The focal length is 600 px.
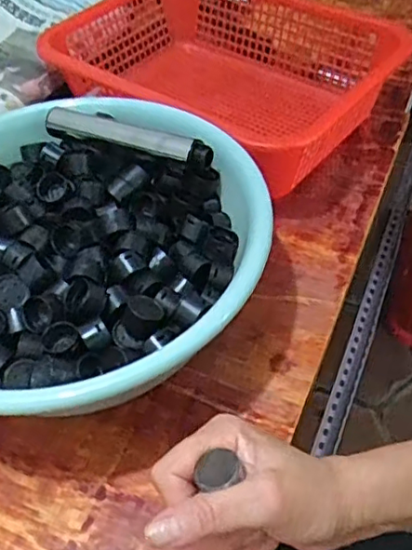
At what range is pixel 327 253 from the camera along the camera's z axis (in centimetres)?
52.6

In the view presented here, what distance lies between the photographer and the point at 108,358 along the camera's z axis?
0.393m

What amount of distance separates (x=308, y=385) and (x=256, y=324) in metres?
0.066

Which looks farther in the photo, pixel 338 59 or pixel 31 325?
pixel 338 59

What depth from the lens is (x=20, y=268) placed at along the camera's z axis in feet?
1.406

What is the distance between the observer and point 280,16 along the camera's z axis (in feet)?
2.225

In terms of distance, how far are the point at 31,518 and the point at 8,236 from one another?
0.199m

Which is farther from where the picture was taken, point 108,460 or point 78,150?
point 78,150

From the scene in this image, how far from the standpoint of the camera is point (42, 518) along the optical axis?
392mm

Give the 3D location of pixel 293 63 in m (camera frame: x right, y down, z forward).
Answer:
(0.101, -0.244, 0.689)

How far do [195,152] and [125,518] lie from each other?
26.7cm

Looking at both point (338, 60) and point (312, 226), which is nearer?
point (312, 226)

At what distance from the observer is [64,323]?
0.406 metres

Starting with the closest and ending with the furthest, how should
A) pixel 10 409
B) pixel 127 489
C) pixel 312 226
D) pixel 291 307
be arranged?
pixel 10 409, pixel 127 489, pixel 291 307, pixel 312 226

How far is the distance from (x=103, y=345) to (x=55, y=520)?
11.6cm

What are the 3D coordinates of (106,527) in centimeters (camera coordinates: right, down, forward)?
(-6.4, 16.1, 38.8)

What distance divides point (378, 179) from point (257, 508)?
39.0 centimetres

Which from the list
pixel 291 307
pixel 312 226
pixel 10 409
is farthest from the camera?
pixel 312 226

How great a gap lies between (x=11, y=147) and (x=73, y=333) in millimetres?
208

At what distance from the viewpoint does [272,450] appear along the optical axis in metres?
0.321

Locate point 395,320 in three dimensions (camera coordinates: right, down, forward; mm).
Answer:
(364, 87, 1159)

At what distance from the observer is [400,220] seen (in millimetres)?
1385

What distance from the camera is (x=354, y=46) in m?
0.634
